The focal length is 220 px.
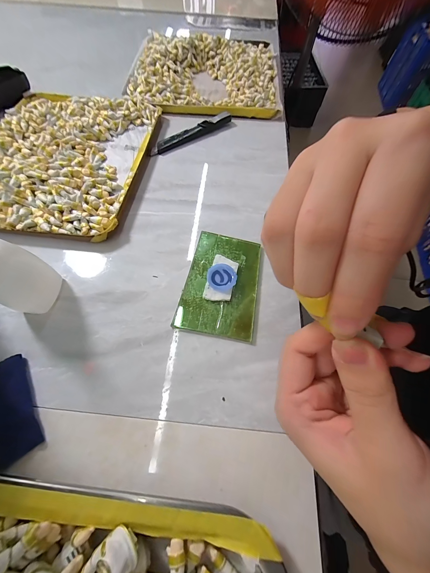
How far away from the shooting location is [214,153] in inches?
11.69

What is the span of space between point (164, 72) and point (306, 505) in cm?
53.5

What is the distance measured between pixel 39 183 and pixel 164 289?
0.599ft

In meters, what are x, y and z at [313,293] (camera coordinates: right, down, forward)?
(0.042, 0.003, 0.094)

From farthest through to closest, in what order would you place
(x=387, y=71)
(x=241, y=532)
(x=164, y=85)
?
1. (x=387, y=71)
2. (x=164, y=85)
3. (x=241, y=532)

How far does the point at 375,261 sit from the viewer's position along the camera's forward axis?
0.077 metres

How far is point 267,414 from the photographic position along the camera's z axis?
0.167m

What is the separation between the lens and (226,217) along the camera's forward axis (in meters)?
0.251

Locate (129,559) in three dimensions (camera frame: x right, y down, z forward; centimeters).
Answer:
(-4.4, 14.0, 11.5)

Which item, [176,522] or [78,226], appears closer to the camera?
[176,522]

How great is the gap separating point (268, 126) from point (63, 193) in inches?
11.53

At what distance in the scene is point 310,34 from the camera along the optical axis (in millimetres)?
570

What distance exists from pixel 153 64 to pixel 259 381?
1.561ft

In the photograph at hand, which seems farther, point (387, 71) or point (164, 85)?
point (387, 71)

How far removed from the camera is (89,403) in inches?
6.62

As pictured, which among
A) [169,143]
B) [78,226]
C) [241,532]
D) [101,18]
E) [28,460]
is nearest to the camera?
[241,532]

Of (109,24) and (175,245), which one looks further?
(109,24)

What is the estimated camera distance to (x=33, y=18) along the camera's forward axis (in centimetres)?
62.1

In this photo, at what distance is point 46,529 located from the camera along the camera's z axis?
12.1 cm

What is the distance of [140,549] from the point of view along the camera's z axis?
12.6 cm

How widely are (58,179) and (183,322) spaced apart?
0.685 feet

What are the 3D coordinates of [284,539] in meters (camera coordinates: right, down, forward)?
(0.043, 0.156, 0.137)

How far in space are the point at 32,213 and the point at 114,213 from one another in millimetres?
81
